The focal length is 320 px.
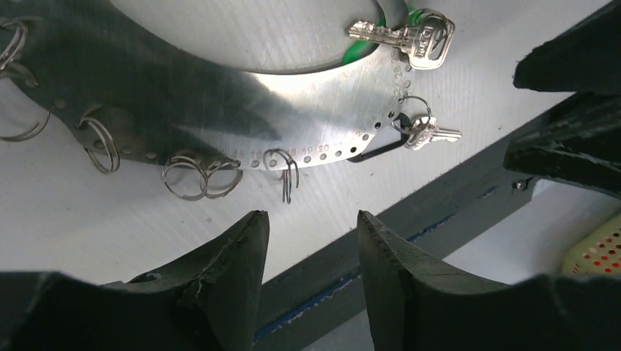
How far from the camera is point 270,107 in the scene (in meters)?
0.150

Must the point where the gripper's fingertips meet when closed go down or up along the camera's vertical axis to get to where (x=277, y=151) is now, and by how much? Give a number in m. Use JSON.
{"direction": "up", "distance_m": 0.032}

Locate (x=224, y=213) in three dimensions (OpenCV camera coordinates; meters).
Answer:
(-0.050, 0.019, 0.174)

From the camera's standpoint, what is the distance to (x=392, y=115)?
0.616 ft

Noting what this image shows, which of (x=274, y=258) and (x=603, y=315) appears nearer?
(x=603, y=315)

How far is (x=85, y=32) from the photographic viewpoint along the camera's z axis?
0.346 feet

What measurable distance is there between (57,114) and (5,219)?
0.052 meters

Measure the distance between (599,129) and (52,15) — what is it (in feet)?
0.551

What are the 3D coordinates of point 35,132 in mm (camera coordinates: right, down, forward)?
(-103, -17, 115)

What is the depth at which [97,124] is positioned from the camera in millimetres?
122

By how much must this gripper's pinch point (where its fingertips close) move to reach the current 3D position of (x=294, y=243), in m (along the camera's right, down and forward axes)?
(-0.013, 0.026, 0.064)

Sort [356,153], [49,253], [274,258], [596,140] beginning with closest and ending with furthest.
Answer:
[596,140] < [49,253] < [356,153] < [274,258]

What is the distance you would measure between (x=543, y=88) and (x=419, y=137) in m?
0.084

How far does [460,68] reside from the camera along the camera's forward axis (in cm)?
19.2

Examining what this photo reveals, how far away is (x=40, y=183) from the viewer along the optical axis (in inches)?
4.92

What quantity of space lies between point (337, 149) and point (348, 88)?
0.118 ft

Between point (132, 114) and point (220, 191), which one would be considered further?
point (220, 191)

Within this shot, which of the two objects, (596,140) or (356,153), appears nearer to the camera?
(596,140)

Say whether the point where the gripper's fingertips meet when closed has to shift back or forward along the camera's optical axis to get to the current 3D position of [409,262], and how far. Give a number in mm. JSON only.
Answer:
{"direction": "back", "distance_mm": 64}

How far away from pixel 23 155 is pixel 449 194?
26.8 cm

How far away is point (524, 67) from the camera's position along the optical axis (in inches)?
5.04

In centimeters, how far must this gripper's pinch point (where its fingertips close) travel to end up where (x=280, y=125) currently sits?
4.8

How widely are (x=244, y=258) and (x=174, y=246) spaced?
8.9 cm

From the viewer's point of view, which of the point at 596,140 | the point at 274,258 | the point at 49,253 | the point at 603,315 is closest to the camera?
the point at 603,315

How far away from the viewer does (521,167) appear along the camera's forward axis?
109mm

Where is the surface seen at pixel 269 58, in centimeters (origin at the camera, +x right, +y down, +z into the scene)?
(-2.0, -5.3, 13.9)

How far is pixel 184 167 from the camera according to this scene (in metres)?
0.148
